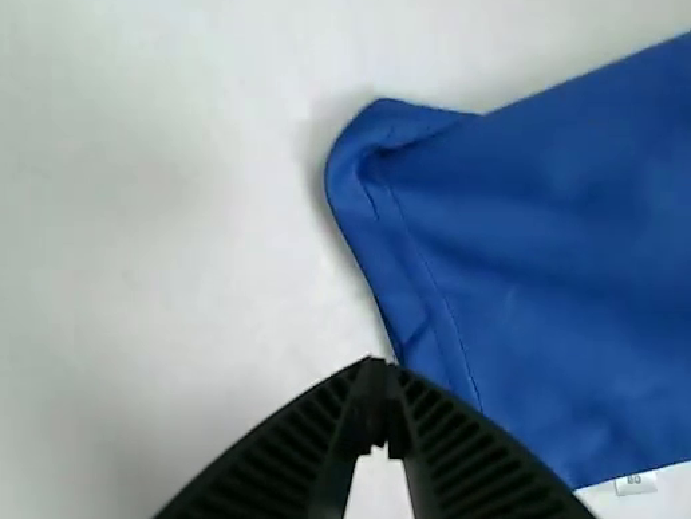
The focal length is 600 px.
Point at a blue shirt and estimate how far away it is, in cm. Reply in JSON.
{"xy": [619, 279], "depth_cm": 20.5}
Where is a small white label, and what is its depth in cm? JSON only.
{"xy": [634, 480], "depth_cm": 22.6}
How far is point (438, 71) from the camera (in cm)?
19.1
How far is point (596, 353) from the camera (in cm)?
21.3
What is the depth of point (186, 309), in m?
0.221
